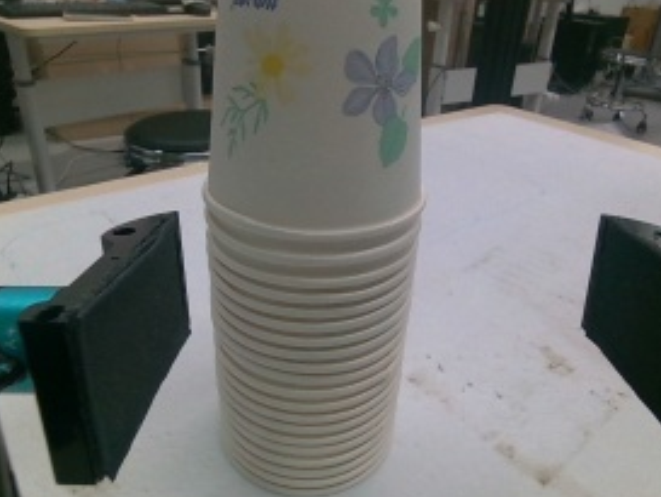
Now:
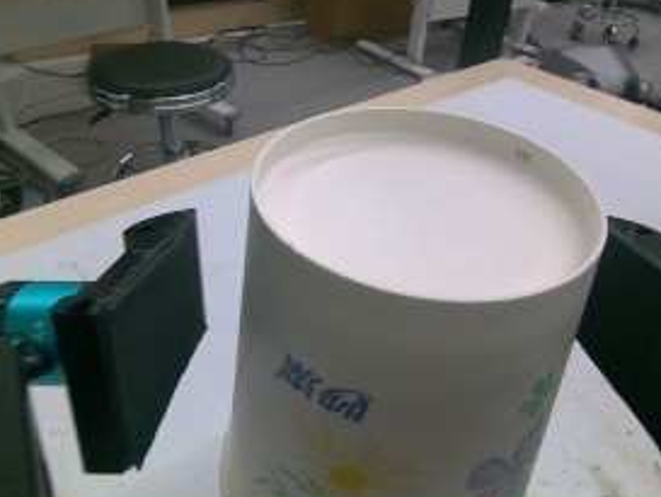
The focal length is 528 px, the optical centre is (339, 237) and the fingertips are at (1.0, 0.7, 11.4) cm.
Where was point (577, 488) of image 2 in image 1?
[527, 359]
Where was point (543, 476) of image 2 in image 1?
[496, 351]
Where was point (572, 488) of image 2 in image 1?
[522, 359]
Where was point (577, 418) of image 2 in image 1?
[534, 317]
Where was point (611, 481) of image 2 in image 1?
[558, 356]
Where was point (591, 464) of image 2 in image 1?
[542, 345]
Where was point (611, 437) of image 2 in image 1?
[562, 329]
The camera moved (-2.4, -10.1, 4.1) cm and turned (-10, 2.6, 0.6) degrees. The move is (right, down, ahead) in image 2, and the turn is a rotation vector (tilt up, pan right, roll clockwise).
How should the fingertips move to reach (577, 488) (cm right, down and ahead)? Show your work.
Same point in image 1: (527, 359)
Lens distortion: small
Without the rotation = (527, 359) rotated by (10, -2.6, -0.6) degrees = (497, 262)
Parallax in y = 262 - 488 = -226 px
Pixels from centre = 262 - 237 = 25 px
Depth = (focal length * move down - pixels from centre * move ahead) / parallax = (528 * (-10.1) - 25 * 4.1) / (-226) = (-5332.8 - 102.5) / (-226) = -5435.3 / (-226) = 24.1 cm
Right of the camera = (x - centre x) * depth / focal length = (577 - 339) * 24.1 / 528 = 10.9 cm
Down from the camera = (y - centre y) * depth / focal length = (488 - 237) * 24.1 / 528 = 11.5 cm
From the fingertips = (right, down, depth) - fingertips = (10.9, 11.5, 24.1) - (1.0, 0.7, 11.4) = (9.9, 10.8, 12.7) cm
Would closing now pinch that exact spot? no
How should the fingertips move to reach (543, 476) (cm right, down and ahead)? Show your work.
Same point in image 1: (496, 351)
Lens distortion: small
Without the rotation = (496, 351) rotated by (10, -2.6, -0.6) degrees = (468, 255)
Parallax in y = 255 - 476 = -221 px
Pixels from centre = 255 - 237 = 18 px
Depth = (focal length * move down - pixels from centre * move ahead) / parallax = (528 * (-10.1) - 18 * 4.1) / (-221) = (-5332.8 - 73.8) / (-221) = -5406.6 / (-221) = 24.5 cm
Right of the camera: about 9.5 cm
Down from the camera: about 11.2 cm
From the fingertips = (right, down, depth) - fingertips = (9.5, 11.2, 24.5) - (1.0, 0.7, 11.4) = (8.5, 10.5, 13.1) cm
Would closing now pinch that exact spot? no
